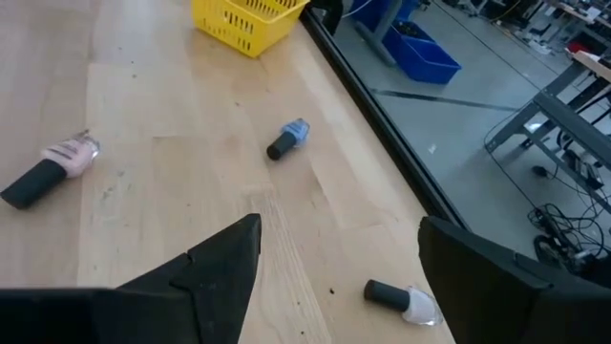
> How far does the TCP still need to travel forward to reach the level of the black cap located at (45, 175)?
Looks like 0.082 metres.
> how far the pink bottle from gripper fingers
Around 0.193 metres, I'd say.
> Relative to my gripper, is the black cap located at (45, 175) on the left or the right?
I'm going with left.
